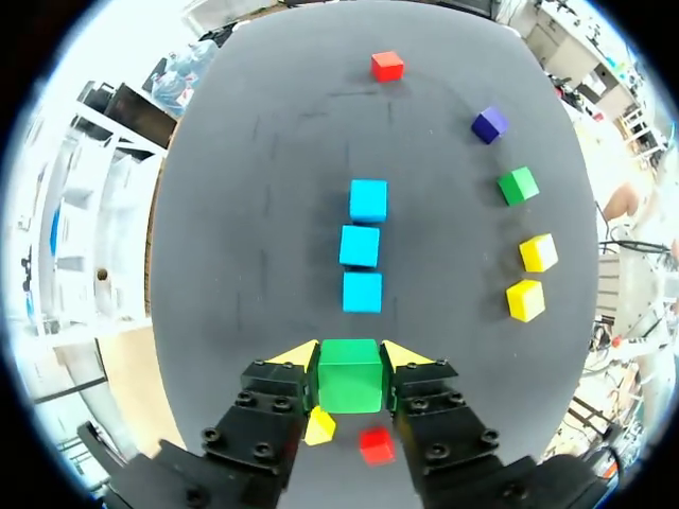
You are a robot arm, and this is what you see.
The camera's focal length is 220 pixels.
Depth of the point at [282, 145] from the viewer? The point at [282, 145] sits about 223 millimeters away.
The point at [432, 83] — depth? Close to 208 millimeters.
What's the distance to the point at [416, 439] from the camera position? 43 millimeters or so.
Estimate how far from the lens the point at [303, 294] is. Roughly 212 millimeters from the viewpoint.
how far away is the point at [479, 153] from the camera in this shot 199 millimeters from the camera.
Taking depth into account, what's the distance between the point at [479, 153] and the point at [282, 145]? Around 222 millimeters, point to point.
Distance, the point at [278, 311] to the point at [432, 83]? They're about 333 millimeters apart.
